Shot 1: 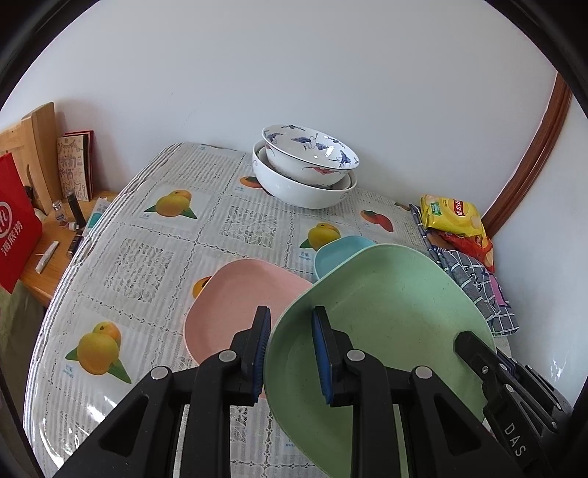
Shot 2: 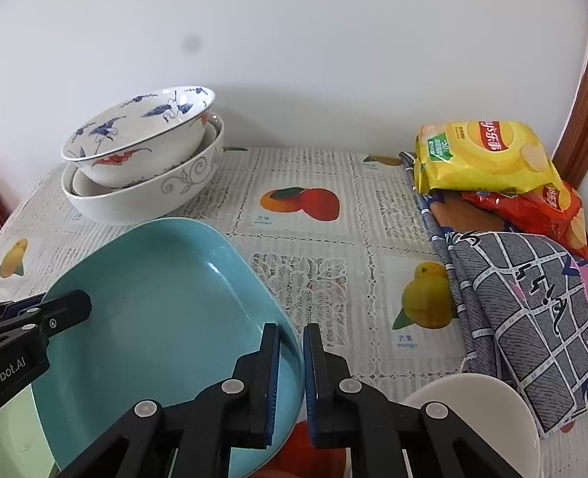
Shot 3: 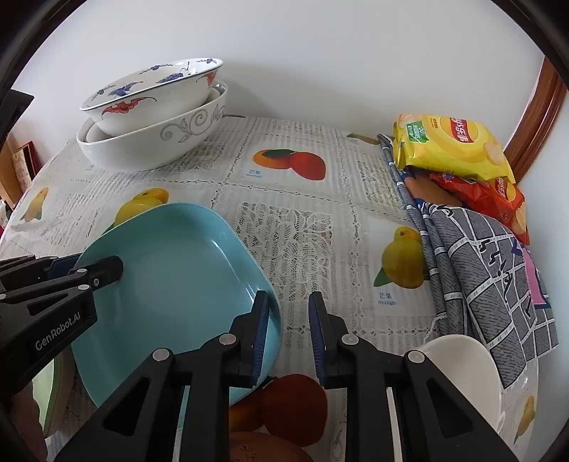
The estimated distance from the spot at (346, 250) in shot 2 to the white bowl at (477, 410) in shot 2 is 17.2 centimetres.
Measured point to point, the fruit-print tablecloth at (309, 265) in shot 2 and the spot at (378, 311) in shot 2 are 7.0 centimetres apart.
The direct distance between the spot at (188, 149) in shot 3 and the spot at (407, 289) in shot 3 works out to 24.9 centimetres.
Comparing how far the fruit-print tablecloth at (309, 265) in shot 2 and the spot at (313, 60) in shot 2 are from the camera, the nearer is the fruit-print tablecloth at (309, 265) in shot 2.
